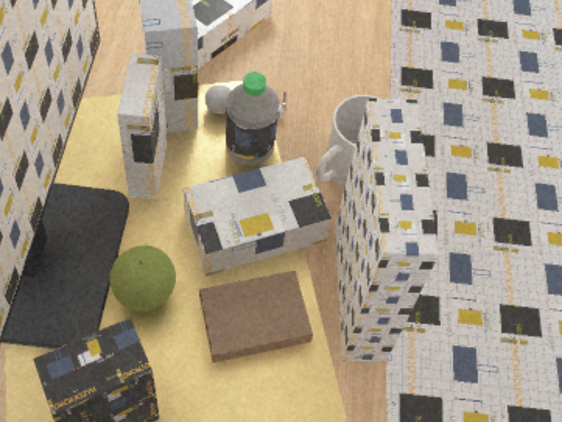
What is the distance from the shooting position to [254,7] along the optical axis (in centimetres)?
120.1

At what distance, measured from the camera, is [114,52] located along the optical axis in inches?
47.14

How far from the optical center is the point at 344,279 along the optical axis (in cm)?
96.9

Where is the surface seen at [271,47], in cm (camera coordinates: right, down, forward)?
(-1.5, -25.6, 122.7)

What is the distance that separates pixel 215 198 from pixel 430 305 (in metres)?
0.843

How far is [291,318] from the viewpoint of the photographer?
97.2 cm

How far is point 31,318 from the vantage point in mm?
963

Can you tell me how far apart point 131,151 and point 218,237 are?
5.91 inches

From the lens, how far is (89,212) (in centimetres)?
104.1

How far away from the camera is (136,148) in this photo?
97.0 cm

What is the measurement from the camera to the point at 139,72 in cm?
94.5

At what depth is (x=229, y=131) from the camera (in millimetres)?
1069

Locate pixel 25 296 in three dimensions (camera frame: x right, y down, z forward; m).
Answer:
(-0.306, 0.101, 0.976)

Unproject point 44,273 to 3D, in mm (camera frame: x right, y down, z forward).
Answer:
(-290, 75, 993)
